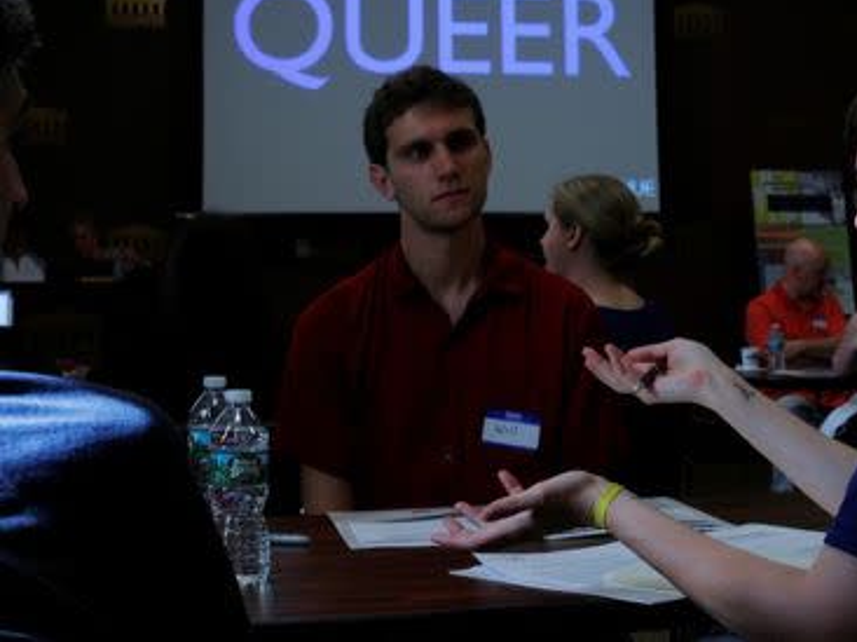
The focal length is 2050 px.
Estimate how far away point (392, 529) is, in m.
2.50
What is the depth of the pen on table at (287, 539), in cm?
241.3
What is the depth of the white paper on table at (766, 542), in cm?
236.5
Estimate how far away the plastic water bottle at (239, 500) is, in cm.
242.7
